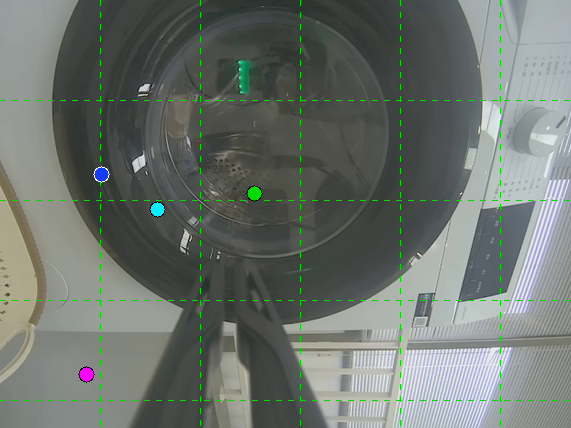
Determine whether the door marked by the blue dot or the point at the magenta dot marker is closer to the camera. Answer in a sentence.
For the door marked by the blue dot versus the point at the magenta dot marker, closer to the camera is the door marked by the blue dot.

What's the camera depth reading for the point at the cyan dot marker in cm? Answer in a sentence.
The camera is separated from the point at the cyan dot marker by 42.2 centimeters.

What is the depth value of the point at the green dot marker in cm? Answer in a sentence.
The depth of the point at the green dot marker is 44.7 centimeters.

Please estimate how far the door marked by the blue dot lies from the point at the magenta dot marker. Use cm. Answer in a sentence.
In the real scene, the door marked by the blue dot and the point at the magenta dot marker are separated by 61.6 centimeters, point to point.

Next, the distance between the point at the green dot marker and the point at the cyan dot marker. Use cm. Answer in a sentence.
The segment joining the point at the green dot marker and the point at the cyan dot marker has a length of 13.0 centimeters.

